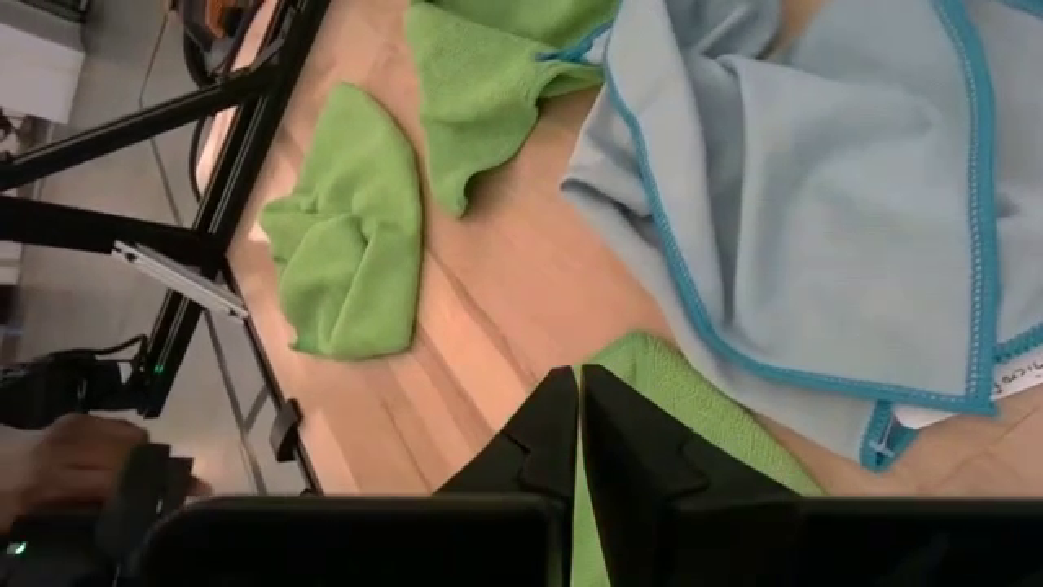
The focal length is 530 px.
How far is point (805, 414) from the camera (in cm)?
21.3
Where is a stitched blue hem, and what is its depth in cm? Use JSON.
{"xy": [972, 405], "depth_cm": 17.5}
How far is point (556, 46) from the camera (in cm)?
30.9
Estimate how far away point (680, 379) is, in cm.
24.4
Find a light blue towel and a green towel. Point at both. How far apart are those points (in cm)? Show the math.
Light blue towel: at (805, 188), depth ≈ 21.2 cm
Green towel: at (343, 227), depth ≈ 39.8 cm
Difference in the image plane ≈ 25.1 cm
Depth difference = 39.8 - 21.2 = 18.6 cm
Straight-line distance = √(difference in the image plane² + depth difference²) = √(25.1² + 18.6²) = 31.2 cm
